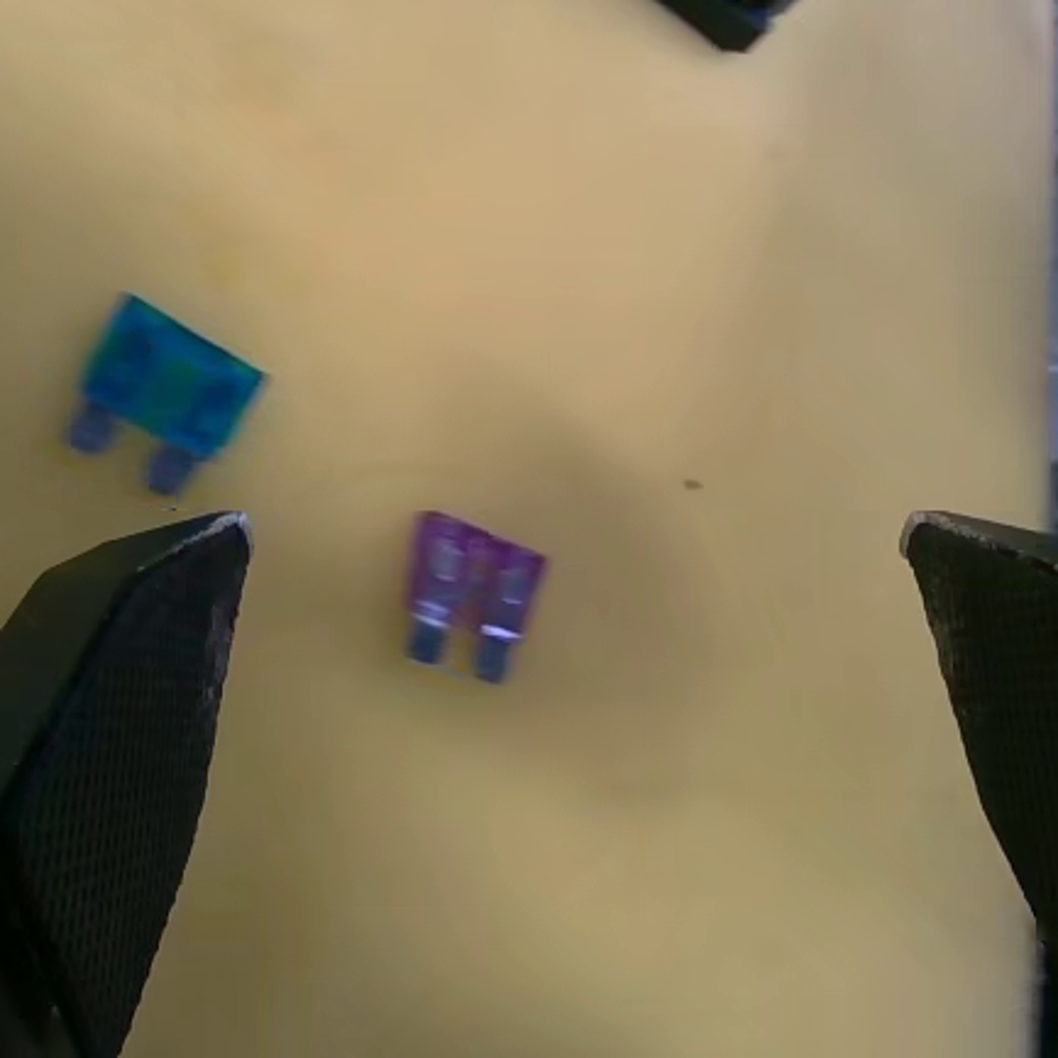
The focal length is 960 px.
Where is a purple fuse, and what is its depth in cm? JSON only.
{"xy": [477, 590], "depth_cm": 12.2}
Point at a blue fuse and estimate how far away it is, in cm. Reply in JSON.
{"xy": [164, 387], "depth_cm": 10.5}
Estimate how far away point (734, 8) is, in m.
0.182
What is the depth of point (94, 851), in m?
0.064
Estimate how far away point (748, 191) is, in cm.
18.7
